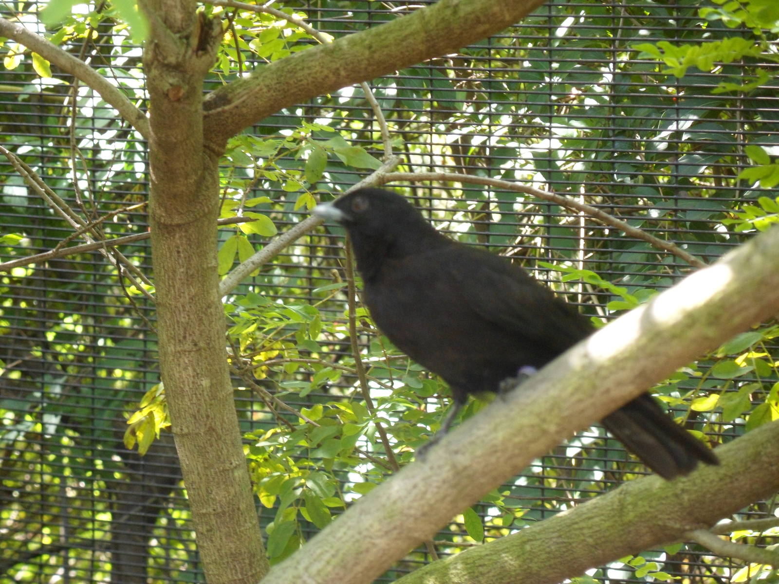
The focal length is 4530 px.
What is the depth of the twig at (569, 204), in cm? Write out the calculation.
Edge pixels: (386, 173), (701, 260)
Actual span ≈ 34.9 cm
Span in pixels = √((701 - 386)² + (260 - 173)²) = 327 px
Depth = focal length · actual span / span in pixels = 4530 · 34.9 / 327 = 483.5 cm
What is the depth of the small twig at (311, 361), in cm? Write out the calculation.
Edge pixels: (264, 361), (388, 388)
Actual span ≈ 13.8 cm
Span in pixels = √((388 - 264)² + (388 - 361)²) = 127 px
Depth = focal length · actual span / span in pixels = 4530 · 13.8 / 127 = 492.2 cm
